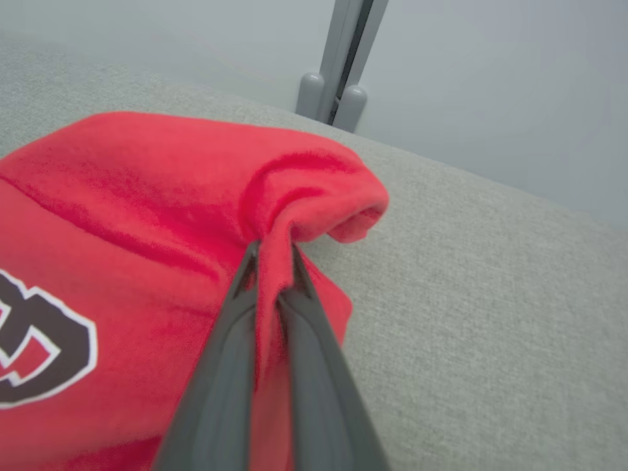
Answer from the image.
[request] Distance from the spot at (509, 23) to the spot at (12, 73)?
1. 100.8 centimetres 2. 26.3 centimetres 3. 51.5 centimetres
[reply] 3
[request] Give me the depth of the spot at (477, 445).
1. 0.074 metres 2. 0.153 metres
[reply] 2
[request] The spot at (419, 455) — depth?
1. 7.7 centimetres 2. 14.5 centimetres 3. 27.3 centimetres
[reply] 2
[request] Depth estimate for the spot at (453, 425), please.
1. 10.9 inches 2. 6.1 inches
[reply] 2
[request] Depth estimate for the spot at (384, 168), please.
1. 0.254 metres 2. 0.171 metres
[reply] 1
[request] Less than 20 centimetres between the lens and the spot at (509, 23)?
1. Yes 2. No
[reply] 2
